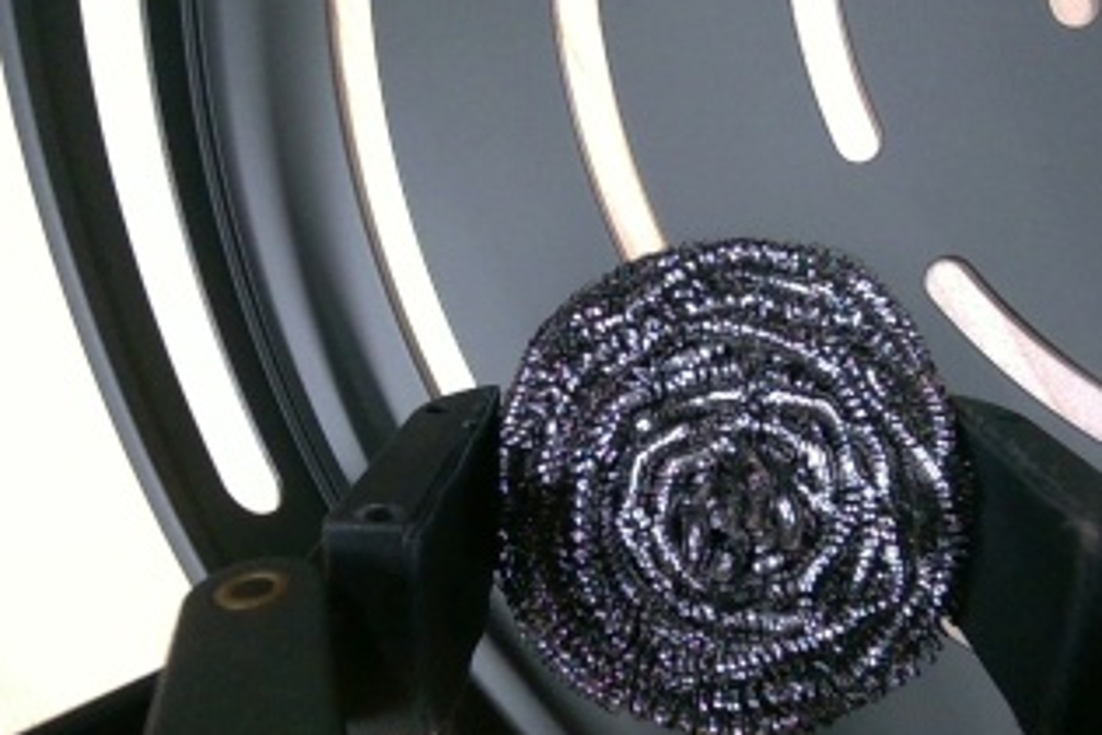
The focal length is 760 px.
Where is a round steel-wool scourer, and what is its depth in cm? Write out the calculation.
Location: (736, 484)
Opposite edges: (505, 493), (963, 493)
Size in the image = 963 - 505 = 458 px
Actual size ≈ 4.5 cm
Distance from the camera = focal length × actual size / size in the image = 760 × 4.5 / 458 = 7.5 cm
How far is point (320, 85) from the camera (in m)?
0.14
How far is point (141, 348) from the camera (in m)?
0.09
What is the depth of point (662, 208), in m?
0.13
